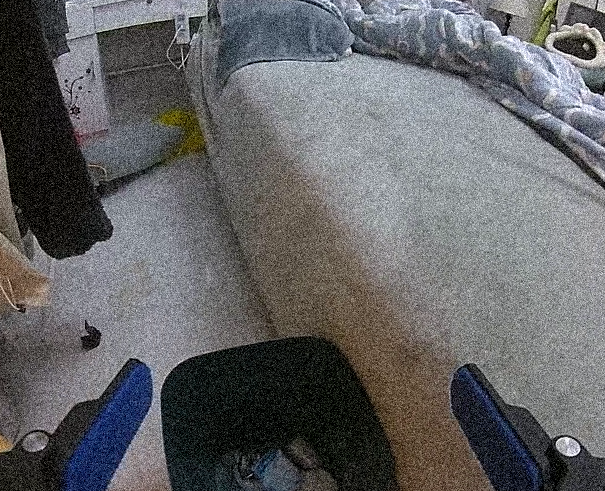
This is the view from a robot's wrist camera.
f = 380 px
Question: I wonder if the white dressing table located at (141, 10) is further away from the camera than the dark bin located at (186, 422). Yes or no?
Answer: Yes

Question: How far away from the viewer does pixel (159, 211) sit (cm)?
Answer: The camera is 111.0 cm from pixel (159, 211).

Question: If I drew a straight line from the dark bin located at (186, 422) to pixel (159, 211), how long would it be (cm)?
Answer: It comes to 82.4 cm.

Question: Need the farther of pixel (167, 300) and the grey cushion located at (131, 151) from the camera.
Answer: the grey cushion located at (131, 151)

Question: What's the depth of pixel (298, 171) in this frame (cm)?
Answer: I'd estimate 51.6 cm.

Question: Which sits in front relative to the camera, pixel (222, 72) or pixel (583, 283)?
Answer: Pixel (583, 283) sits closer.

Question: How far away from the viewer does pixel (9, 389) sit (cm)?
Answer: The camera is 58.6 cm from pixel (9, 389).

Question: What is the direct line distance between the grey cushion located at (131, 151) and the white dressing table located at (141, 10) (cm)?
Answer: Looks like 61.7 cm.

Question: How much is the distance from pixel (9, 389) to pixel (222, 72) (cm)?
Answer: My estimate is 97.7 cm.

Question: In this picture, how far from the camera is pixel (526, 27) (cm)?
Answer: That's 205.4 cm.

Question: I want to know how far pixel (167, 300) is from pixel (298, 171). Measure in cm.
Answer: That's roughly 50.3 cm.

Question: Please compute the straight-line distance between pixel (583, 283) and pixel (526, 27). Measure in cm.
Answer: Best guess: 277.1 cm.

